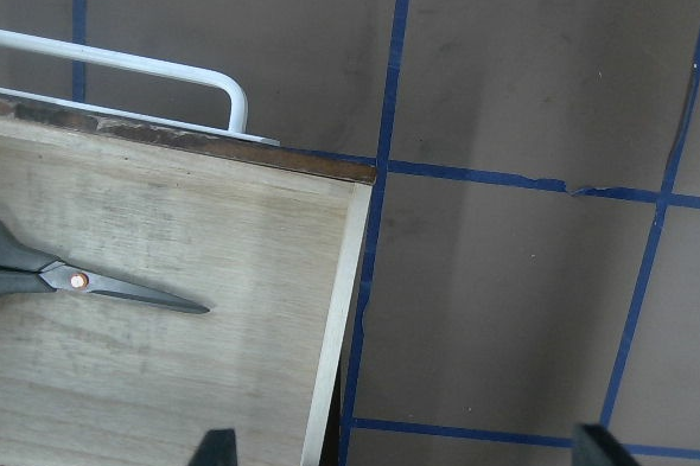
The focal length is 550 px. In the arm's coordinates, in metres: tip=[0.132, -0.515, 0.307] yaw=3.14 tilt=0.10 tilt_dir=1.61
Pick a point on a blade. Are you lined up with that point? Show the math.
Blade: pixel (63, 276)
Where the gripper would land: (373, 233)
Offset right in the image ≈ -0.193 m
Offset up in the image ≈ 0.002 m
Image right, in the arm's axes = (cos(yaw), sin(yaw)) = (cos(3.14), sin(3.14)) = (-1.000, 0.002)
Image up, in the arm's axes = (-sin(yaw), cos(yaw)) = (-0.002, -1.000)
Move = offset right * image right + offset up * image up = -0.193 * (-1.000, 0.002) + 0.002 * (-0.002, -1.000) = (0.193, -0.002) m
Goal = tip + move = (0.132, -0.515) + (0.193, -0.002) = (0.325, -0.517) m
Distance to move = sqrt(0.193^2 + (-0.002)^2) = 0.193 m
Lined up (within 0.02 m)? 0.193 >= 0.02, so no
